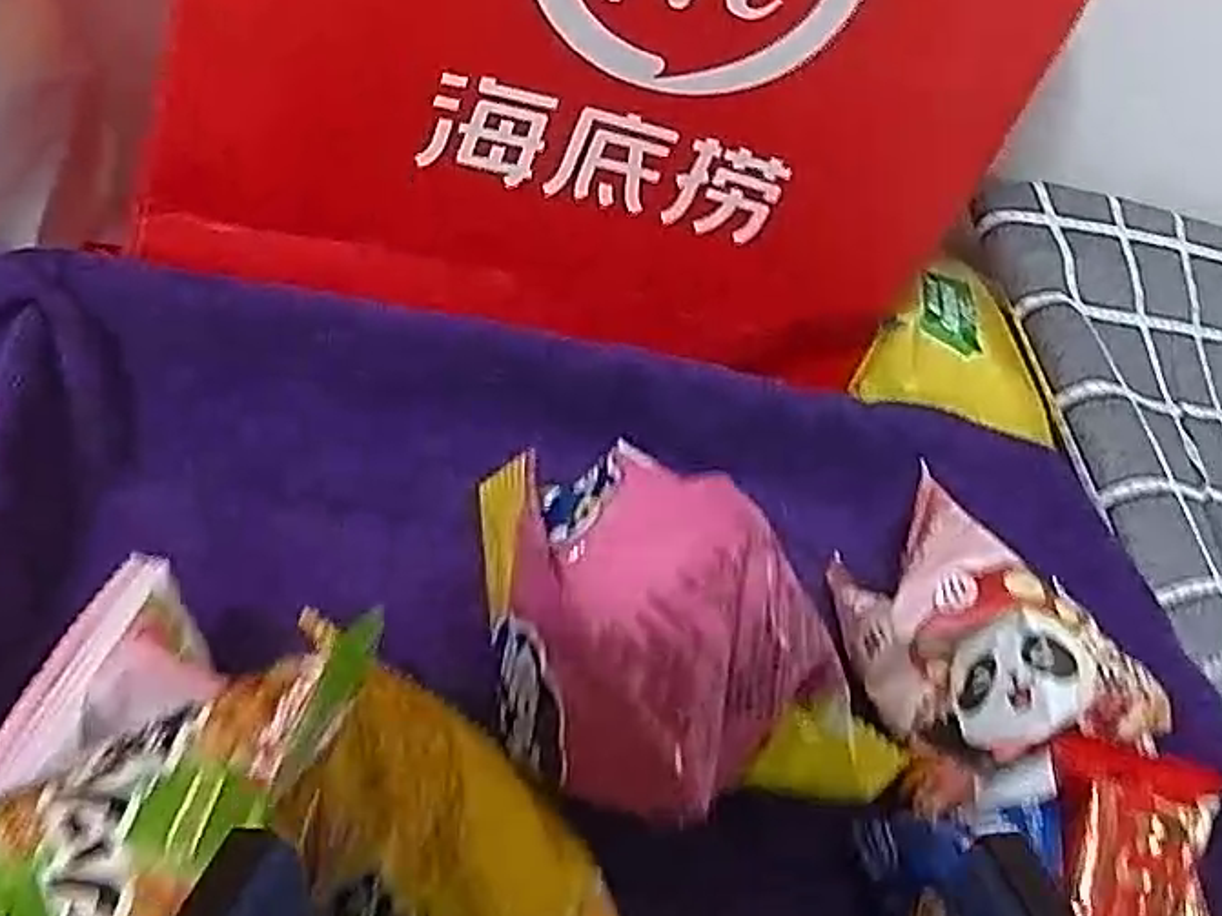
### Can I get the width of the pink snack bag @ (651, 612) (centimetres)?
6.5 centimeters

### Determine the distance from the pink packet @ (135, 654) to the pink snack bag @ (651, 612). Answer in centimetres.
9.2 centimeters

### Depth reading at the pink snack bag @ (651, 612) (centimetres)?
20.4 centimeters

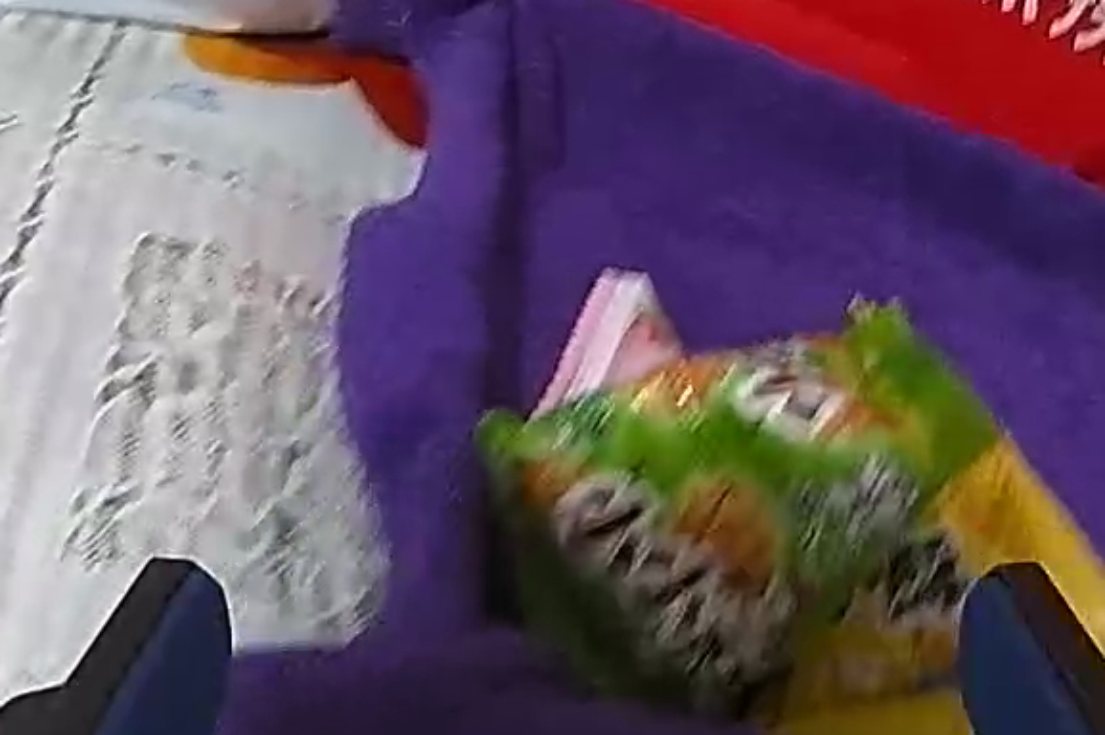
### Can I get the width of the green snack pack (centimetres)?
4.9 centimeters

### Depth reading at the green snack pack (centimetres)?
17.4 centimeters

